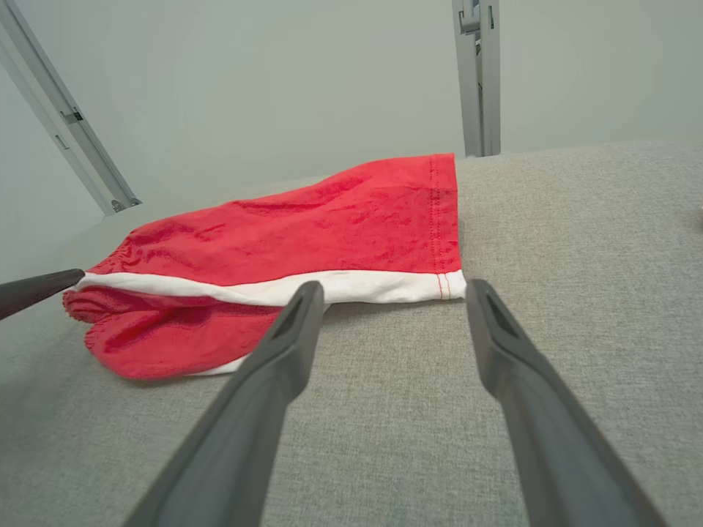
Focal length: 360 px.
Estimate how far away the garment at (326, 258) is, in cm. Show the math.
True span ≈ 27.9 cm
Edge pixels: (90, 324), (458, 223)
Span in pixels = √((458 - 90)² + (324 - 223)²) = 382 px
Distance = focal length × true span / span in pixels = 360 × 27.9 / 382 = 26.3 cm
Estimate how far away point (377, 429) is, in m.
0.185
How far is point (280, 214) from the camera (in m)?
0.286
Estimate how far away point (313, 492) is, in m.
0.171
